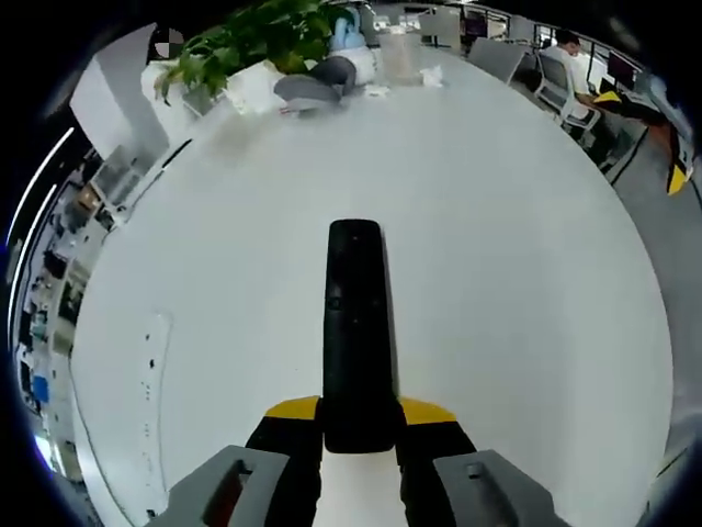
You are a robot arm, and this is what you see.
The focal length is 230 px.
Q1. In this image, which is closer: the white table at (506, 275) or the spot at pixel (349, 172)?
A1. The white table at (506, 275)

Q2. Tell me how far it is between the white table at (506, 275) and the long black remote control at (355, 329). Answer in millimetres.
A2. About 114 millimetres

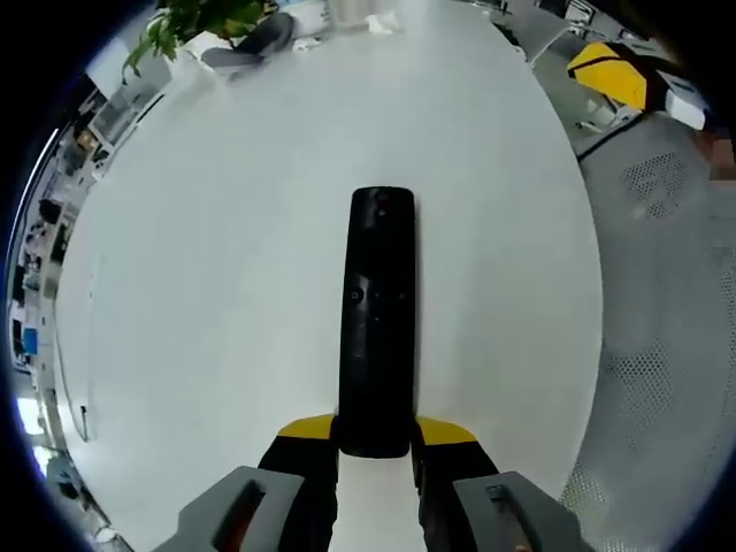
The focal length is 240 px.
Q3. In this image, which is closer: the white table at (207, 288) or the black remote at (380, 322)?
A3. The black remote

Q4. Tell me how far it is between the black remote at (380, 322) and the spot at pixel (305, 319). Answer in millimetres.
A4. About 48 millimetres

